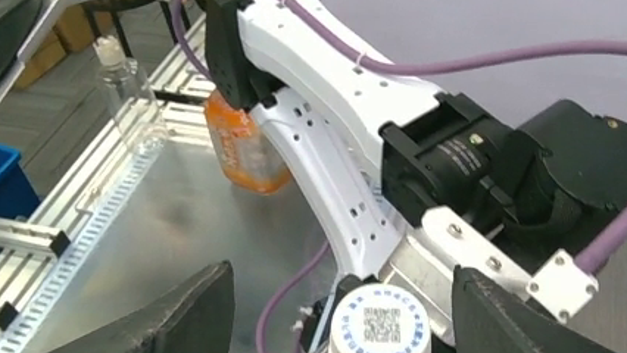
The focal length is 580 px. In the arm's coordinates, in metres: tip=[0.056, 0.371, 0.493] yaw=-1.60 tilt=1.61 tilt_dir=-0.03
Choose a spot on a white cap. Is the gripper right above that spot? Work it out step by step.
White cap: at (378, 333)
Spot straight below the gripper: (345, 327)
Gap right in the picture ≈ 0.009 m
Gap up in the picture ≈ -0.002 m
Picture right, in the arm's axes = (cos(yaw), sin(yaw)) = (cos(-1.60), sin(-1.60)) = (-0.029, -1.000)
Picture up, in the arm's axes = (-sin(yaw), cos(yaw)) = (1.000, -0.029)
Move = gap right × picture right + gap up × picture up = 0.009 × (-0.029, -1.000) + (-0.002) × (1.000, -0.029) = (-0.002, -0.009) m
New position = tip + move = (0.056, 0.371) + (-0.002, -0.009) = (0.054, 0.362) m
Length of the move = √((-0.002)² + (-0.009)²) = 0.009 m
Lined up (within 0.02 m)? 0.009 < 0.02, so yes
